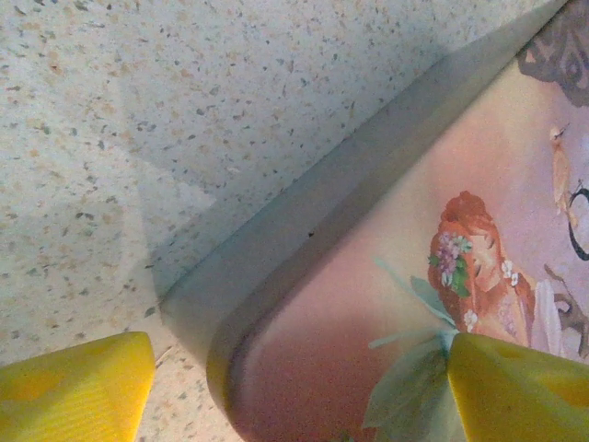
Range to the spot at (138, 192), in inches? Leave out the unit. 5.3
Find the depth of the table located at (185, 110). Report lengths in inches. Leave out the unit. 5.7
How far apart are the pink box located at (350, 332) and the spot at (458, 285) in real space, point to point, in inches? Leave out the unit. 1.5
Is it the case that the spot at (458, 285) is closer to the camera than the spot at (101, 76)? Yes
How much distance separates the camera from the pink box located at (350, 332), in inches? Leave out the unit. 3.1
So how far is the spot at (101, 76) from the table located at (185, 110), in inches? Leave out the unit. 1.2
